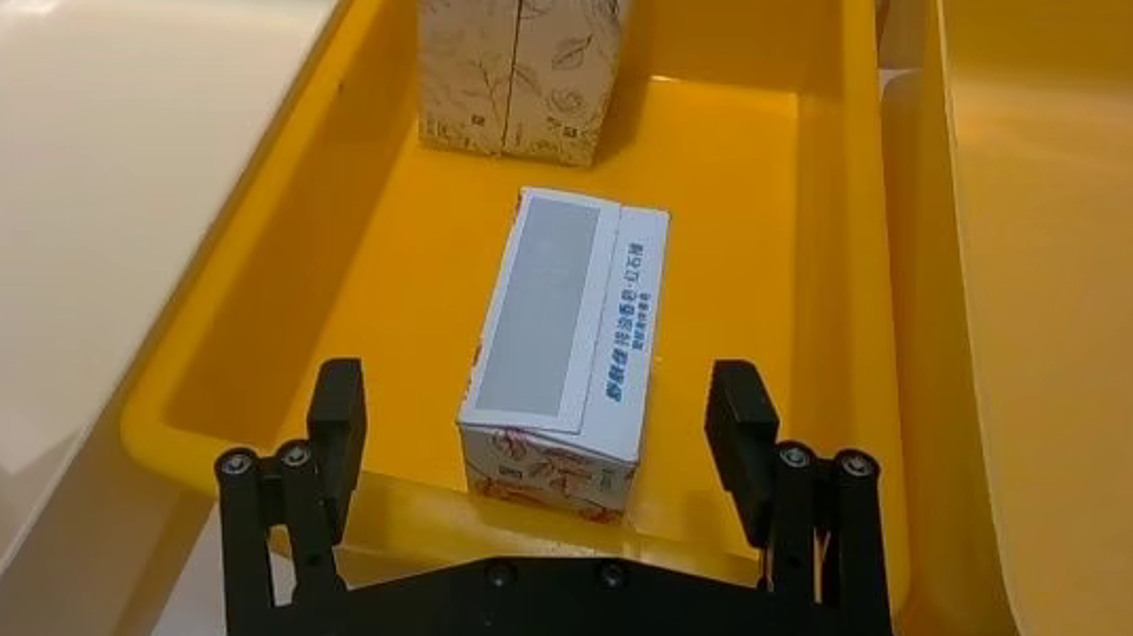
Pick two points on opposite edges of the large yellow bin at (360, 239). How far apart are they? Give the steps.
Actual span ≈ 18.0 cm
Edges: (213, 238), (887, 265)
Span in the image = √((887 - 213)² + (265 - 238)²) = 675 px
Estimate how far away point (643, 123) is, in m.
0.34
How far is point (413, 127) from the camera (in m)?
0.35
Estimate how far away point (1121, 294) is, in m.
0.28
